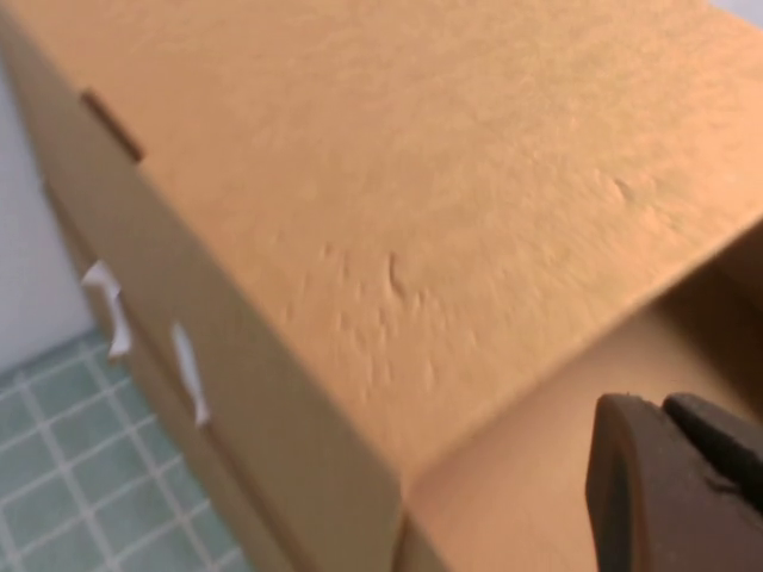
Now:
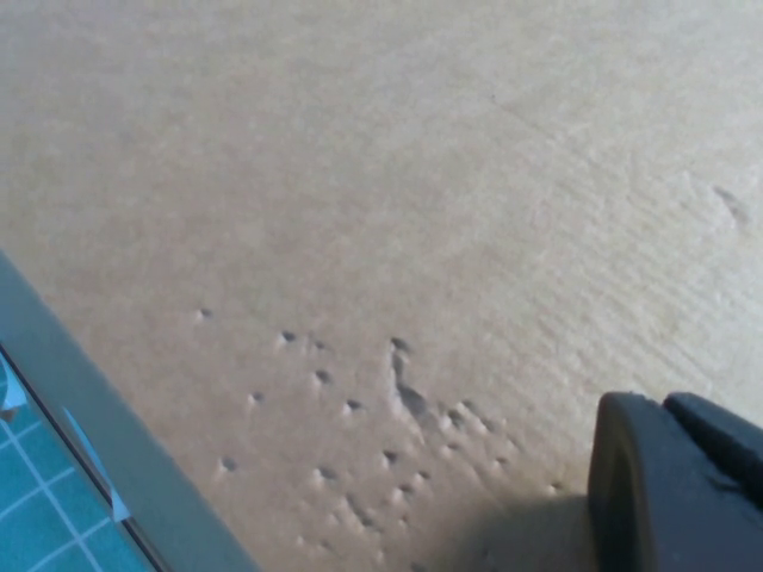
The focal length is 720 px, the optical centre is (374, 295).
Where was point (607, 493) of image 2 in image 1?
on the gripper
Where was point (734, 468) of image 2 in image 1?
on the gripper
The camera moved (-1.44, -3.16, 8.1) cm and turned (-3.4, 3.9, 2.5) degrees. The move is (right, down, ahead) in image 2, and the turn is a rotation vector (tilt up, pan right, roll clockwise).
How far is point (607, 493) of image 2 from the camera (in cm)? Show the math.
Same point in image 1: it moves with the camera, so can't triangulate
Estimated depth ~ 10.8 cm
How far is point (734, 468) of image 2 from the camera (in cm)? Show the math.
Same point in image 1: it moves with the camera, so can't triangulate
Estimated depth ~ 9.1 cm
